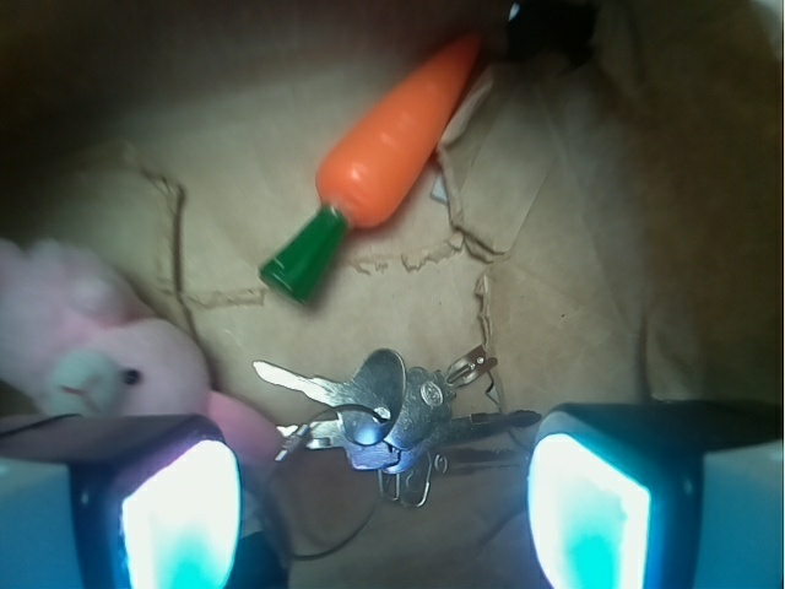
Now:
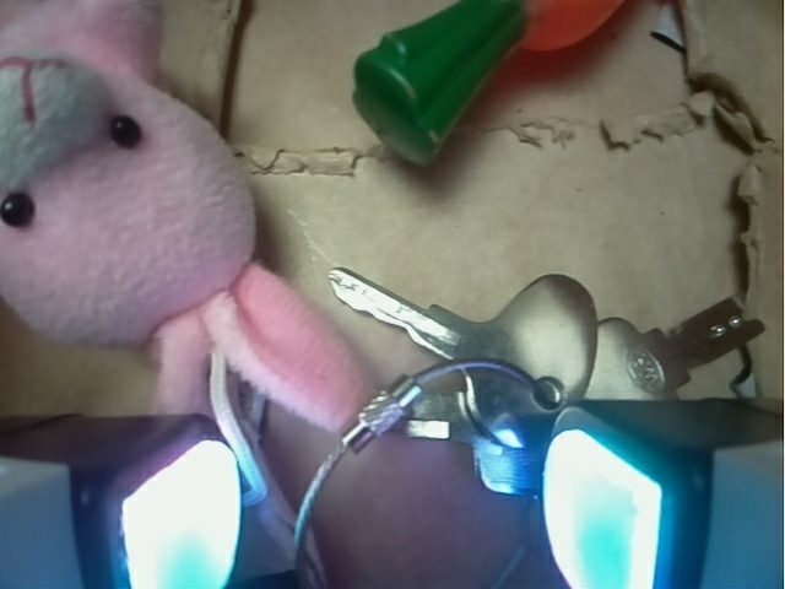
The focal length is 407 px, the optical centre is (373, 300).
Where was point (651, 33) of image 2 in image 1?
[430, 195]
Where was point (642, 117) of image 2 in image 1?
[424, 250]
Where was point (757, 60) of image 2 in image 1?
[498, 200]
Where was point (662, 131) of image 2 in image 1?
[436, 257]
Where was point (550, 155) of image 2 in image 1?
[375, 278]
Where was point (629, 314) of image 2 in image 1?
[425, 362]
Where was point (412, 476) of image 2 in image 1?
[316, 470]
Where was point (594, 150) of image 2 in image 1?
[399, 272]
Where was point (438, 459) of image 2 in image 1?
[328, 458]
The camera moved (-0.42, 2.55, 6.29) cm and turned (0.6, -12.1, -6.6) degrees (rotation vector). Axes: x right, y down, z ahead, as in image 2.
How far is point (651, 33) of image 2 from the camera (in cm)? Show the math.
In image 1: (430, 195)
Lens distortion: too large to triangulate
Depth ≈ 8.2 cm
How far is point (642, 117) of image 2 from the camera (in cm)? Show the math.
In image 1: (424, 250)
Lens distortion: too large to triangulate
Depth ≈ 8.1 cm
